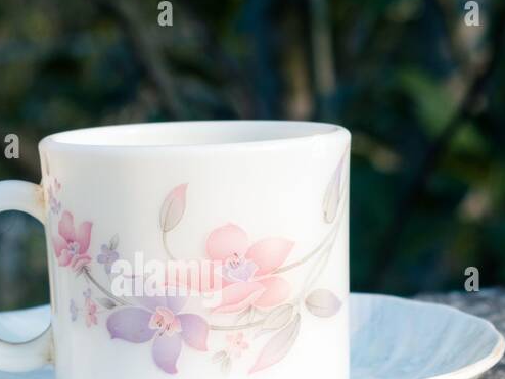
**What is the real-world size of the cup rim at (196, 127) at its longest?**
about 2.8 in

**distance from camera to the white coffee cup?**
about 17.7 in

